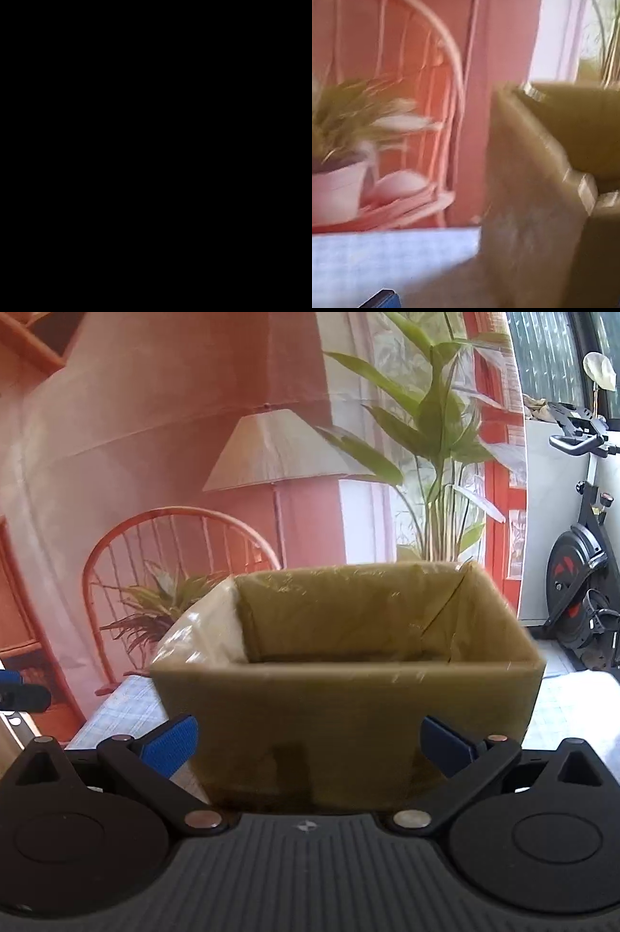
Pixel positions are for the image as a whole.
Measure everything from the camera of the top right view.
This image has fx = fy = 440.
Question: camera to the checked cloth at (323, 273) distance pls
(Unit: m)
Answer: 0.450

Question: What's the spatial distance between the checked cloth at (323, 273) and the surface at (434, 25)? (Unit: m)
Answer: 0.315

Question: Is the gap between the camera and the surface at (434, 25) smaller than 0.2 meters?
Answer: No.

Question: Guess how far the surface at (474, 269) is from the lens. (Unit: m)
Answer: 0.468

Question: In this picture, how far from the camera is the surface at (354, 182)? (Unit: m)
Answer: 0.564

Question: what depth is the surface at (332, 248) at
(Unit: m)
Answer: 0.491

